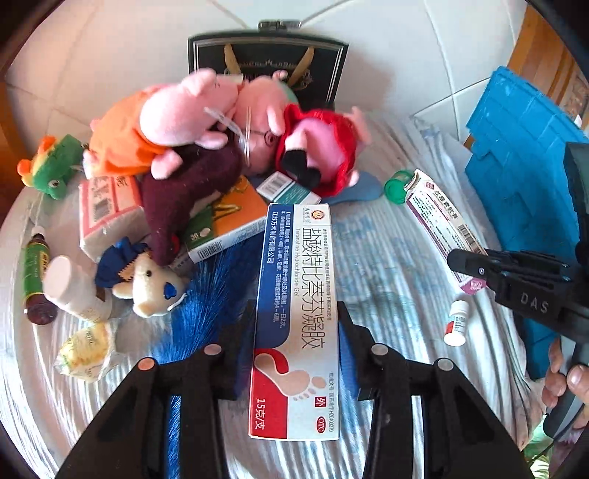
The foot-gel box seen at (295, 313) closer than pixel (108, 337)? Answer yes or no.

yes

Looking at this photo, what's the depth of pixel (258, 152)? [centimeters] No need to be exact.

25 cm

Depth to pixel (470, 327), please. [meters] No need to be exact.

0.22 m

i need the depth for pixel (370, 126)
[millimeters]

441 mm

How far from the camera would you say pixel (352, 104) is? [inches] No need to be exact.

20 in

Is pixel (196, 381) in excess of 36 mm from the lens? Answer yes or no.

yes

